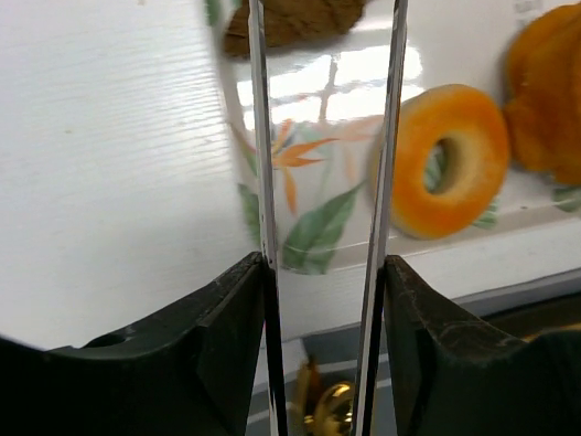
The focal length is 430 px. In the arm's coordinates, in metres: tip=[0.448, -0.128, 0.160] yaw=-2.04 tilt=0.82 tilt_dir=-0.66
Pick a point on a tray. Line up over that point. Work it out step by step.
Tray: pixel (327, 88)
Where the gripper would land: (292, 223)
Gap right in the picture ≈ 0.023 m
Gap up in the picture ≈ 0.088 m
Picture right, in the arm's axes = (cos(yaw), sin(yaw)) = (cos(-2.04), sin(-2.04)) = (-0.452, -0.892)
Picture up, in the arm's axes = (-sin(yaw), cos(yaw)) = (0.892, -0.452)
Move = gap right · picture right + gap up · picture up = 0.023 · (-0.452, -0.892) + 0.088 · (0.892, -0.452) = (0.068, -0.060) m
Target = tip + move = (0.448, -0.128) + (0.068, -0.060) = (0.516, -0.188) m
Distance to move = √(0.068² + (-0.060)²) = 0.091 m
Already lined up (within 0.02 m)? 0.091 ≥ 0.02, so no
